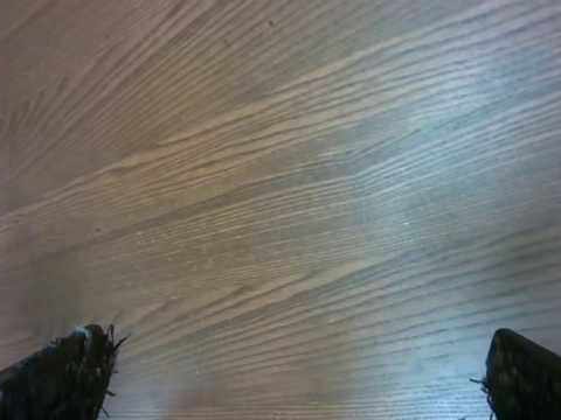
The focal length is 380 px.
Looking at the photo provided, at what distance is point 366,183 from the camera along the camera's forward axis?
30.4 centimetres

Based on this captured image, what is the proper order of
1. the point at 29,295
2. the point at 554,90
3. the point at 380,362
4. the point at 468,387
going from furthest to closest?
the point at 29,295 > the point at 380,362 > the point at 468,387 > the point at 554,90

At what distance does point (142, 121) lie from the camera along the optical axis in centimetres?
41.0

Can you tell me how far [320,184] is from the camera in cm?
32.2

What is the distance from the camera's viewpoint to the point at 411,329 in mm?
298

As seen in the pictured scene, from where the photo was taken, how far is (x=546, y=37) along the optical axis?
23.6 cm

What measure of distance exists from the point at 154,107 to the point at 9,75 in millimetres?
255

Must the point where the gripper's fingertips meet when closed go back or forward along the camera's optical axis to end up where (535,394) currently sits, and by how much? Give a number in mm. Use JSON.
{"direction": "back", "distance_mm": 20}

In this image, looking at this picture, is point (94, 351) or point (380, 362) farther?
point (380, 362)

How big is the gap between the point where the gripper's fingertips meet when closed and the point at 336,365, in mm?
264

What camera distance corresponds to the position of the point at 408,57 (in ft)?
0.913

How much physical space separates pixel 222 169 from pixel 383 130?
157 millimetres

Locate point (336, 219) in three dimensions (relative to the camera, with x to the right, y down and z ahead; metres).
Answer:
(0.047, 0.008, 0.319)

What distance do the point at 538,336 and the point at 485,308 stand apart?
0.038 meters

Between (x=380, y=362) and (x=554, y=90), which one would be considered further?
(x=380, y=362)

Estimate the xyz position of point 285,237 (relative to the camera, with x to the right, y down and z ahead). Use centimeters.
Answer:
(0.5, 2.5, 34.4)

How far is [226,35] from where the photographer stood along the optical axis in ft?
1.152

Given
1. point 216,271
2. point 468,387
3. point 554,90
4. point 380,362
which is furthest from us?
point 216,271

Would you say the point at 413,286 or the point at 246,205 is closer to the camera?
the point at 413,286

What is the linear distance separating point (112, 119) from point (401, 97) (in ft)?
1.029

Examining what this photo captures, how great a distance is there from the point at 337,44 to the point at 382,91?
0.055 metres

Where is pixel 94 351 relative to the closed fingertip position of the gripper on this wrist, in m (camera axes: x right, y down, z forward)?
(-0.048, -0.002, -0.006)

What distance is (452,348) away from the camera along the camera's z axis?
0.285 metres

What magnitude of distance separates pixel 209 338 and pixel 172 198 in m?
0.150

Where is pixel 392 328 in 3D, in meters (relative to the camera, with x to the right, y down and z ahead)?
(0.092, 0.097, 0.306)

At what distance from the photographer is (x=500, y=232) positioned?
0.261 metres

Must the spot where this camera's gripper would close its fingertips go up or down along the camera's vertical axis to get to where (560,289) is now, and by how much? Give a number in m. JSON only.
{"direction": "down", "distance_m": 0.021}
